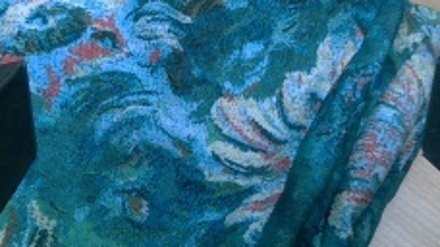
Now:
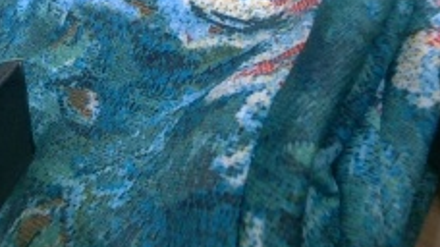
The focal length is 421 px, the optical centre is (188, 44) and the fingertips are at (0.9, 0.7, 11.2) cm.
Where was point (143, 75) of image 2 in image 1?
[179, 194]
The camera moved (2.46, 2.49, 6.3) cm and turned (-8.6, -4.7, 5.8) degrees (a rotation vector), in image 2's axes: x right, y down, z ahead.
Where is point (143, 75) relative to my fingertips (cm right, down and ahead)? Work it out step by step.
Same point in image 1: (179, 194)
Lens distortion: small
Corrected for the turn = (179, 194) rotated by (8.6, 4.7, -5.8) degrees = (225, 125)
Parallax in x = 225 − 143 = 82 px
Pixels from centre = 225 − 188 = 37 px
Depth = (focal length × move right − pixels from centre × move ahead) / parallax = (421 × 2.46 − 37 × 6.3) / 82 = (1035.66 − 233.1) / 82 = 802.56 / 82 = 9.8 cm
Right of the camera = (x − centre x) × depth / focal length = (143 − 188) × 9.8 / 421 = -1.0 cm
Down from the camera = (y − centre y) × depth / focal length = (75 − 44) × 9.8 / 421 = 0.7 cm
From the fingertips = (right, down, depth) − fingertips = (-1.0, 0.7, 9.8) − (0.9, 0.7, 11.2) = (-1.9, 0.0, -1.4) cm
If I closed now, would that point be between the fingertips? yes
